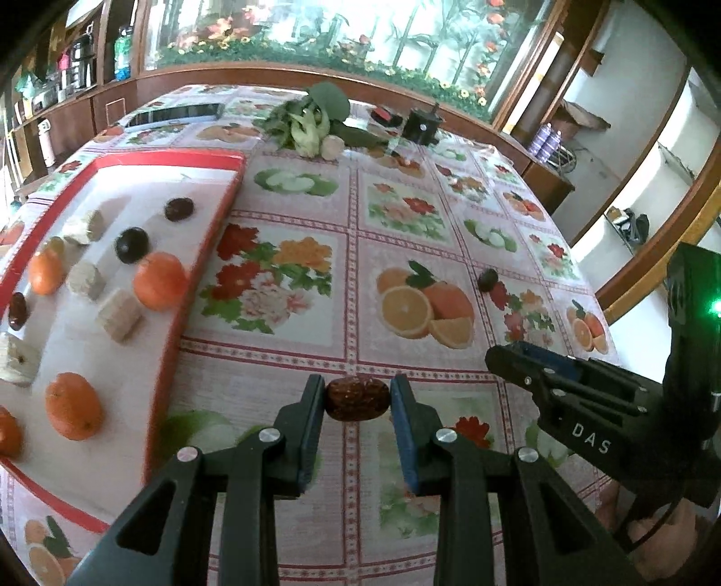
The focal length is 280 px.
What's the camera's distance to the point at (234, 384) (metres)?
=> 0.14 metres
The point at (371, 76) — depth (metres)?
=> 0.88 metres
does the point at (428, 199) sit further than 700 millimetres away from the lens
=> no
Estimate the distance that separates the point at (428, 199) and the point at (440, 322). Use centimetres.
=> 18 centimetres
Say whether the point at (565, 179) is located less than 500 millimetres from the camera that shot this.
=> no
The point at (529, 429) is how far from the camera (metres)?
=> 0.17 metres
